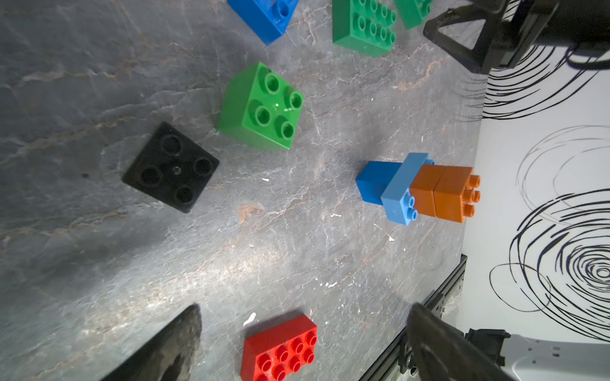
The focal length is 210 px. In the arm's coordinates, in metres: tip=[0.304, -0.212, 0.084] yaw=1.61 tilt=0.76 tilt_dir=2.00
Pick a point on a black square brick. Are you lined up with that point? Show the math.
Black square brick: at (171, 166)
Where the gripper would land if it went straight down: (232, 251)
Error right in the picture ≈ -0.035 m
Error up in the picture ≈ 0.059 m
Picture right, in the arm's axes = (cos(yaw), sin(yaw)) = (cos(1.61), sin(1.61)) = (-0.039, 0.999)
Picture up, in the arm's axes = (-sin(yaw), cos(yaw)) = (-0.999, -0.039)
Move = error right × picture right + error up × picture up = -0.035 × (-0.039, 0.999) + 0.059 × (-0.999, -0.039) = (-0.058, -0.037) m
Goal = tip + move = (0.304, -0.212) + (-0.058, -0.037) = (0.246, -0.249) m
Length of the move = √((-0.058)² + (-0.037)²) = 0.069 m
Lined up (within 0.02 m)? 0.069 ≥ 0.02, so no
